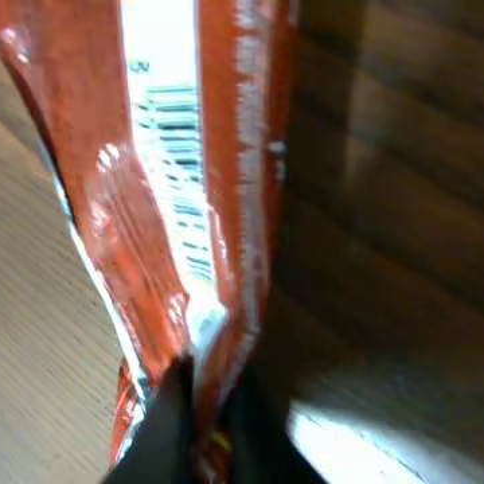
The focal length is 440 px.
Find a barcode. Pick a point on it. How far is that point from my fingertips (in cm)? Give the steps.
Where the fingertips would meet: pixel (198, 400), depth ~ 9.5 cm
Barcode: pixel (166, 114), depth ~ 6.8 cm
Forward = object depth - fingertip depth = 6.8 - 9.5 = -2.7 cm
Right of the fingertips ~ -0.5 cm
Down from the fingertips ~ -5.4 cm
Distance = sqrt(forward**2 + right**2 + down**2) = sqrt((-2.7)**2 + (-0.5)**2 + (-5.4)**2) = 6.1 cm
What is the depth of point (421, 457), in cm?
8.3
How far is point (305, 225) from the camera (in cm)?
8.4
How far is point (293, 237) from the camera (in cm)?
8.6
